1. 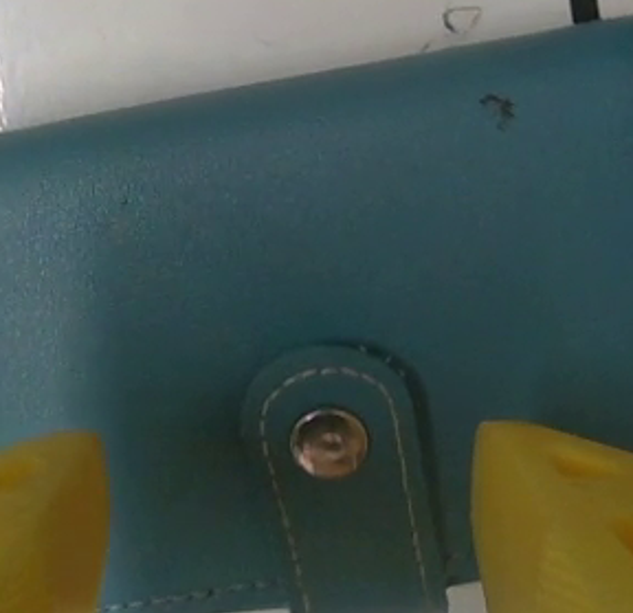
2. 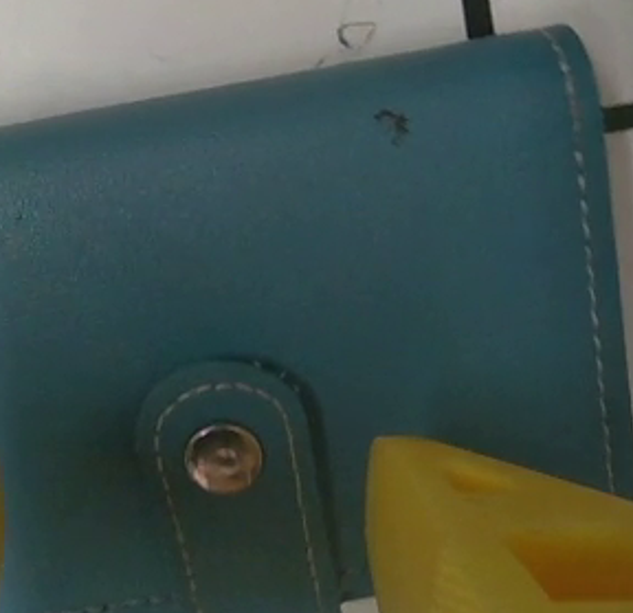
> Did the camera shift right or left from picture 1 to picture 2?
right
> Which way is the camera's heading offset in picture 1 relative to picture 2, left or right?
left
